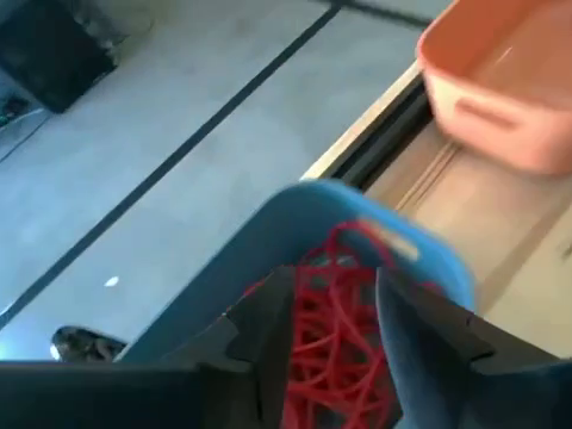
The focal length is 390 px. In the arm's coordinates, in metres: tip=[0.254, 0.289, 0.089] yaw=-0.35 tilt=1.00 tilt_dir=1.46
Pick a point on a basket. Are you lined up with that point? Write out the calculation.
Basket: at (287, 228)
Spot straight below the gripper: (398, 366)
Error right in the image: about -0.038 m
Error up in the image: about 0.057 m
Image right, in the arm's axes = (cos(yaw), sin(yaw)) = (cos(-0.35), sin(-0.35)) = (0.939, -0.343)
Image up, in the arm's axes = (-sin(yaw), cos(yaw)) = (0.343, 0.939)
Move = error right * image right + error up * image up = -0.038 * (0.939, -0.343) + 0.057 * (0.343, 0.939) = (-0.016, 0.067) m
Target = tip + move = (0.254, 0.289) + (-0.016, 0.067) = (0.238, 0.356) m
Length of the move = sqrt((-0.016)^2 + 0.067^2) = 0.069 m
Lined up (within 0.02 m)? 0.069 >= 0.02, so no
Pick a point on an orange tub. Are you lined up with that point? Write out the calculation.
Orange tub: at (547, 69)
Spot straight below the gripper: (398, 366)
Error right in the image: about 0.116 m
Error up in the image: about 0.163 m
Image right, in the arm's axes = (cos(yaw), sin(yaw)) = (cos(-0.35), sin(-0.35)) = (0.939, -0.343)
Image up, in the arm's axes = (-sin(yaw), cos(yaw)) = (0.343, 0.939)
Move = error right * image right + error up * image up = 0.116 * (0.939, -0.343) + 0.163 * (0.343, 0.939) = (0.165, 0.113) m
Target = tip + move = (0.254, 0.289) + (0.165, 0.113) = (0.419, 0.402) m
Length of the move = sqrt(0.165^2 + 0.113^2) = 0.200 m
Lined up (within 0.02 m)? 0.200 >= 0.02, so no
